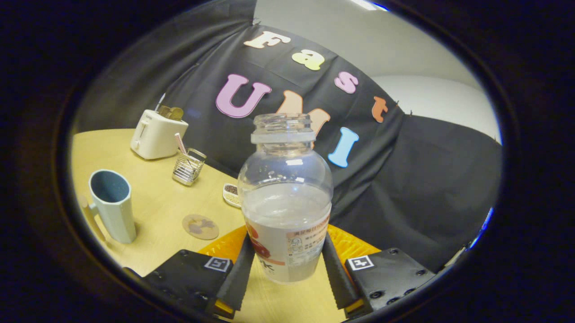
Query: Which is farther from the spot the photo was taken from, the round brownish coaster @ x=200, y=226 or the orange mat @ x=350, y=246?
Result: round brownish coaster
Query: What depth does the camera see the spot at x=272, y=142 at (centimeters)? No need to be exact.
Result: 9
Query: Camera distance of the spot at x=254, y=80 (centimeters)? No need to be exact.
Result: 73
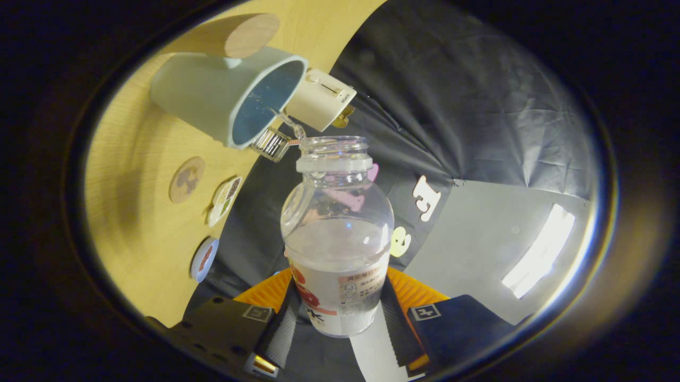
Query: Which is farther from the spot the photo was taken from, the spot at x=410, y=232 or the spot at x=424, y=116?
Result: spot at x=410, y=232
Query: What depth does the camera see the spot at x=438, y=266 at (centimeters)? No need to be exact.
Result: 137
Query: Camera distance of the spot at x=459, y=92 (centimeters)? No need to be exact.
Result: 53
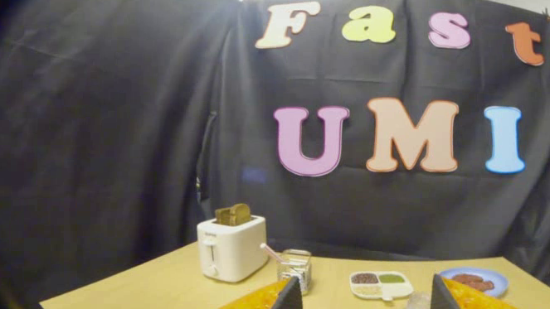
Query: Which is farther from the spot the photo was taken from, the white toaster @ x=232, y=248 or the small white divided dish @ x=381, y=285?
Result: white toaster
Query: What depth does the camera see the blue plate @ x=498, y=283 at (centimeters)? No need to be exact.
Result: 39
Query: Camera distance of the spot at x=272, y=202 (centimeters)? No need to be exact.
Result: 107
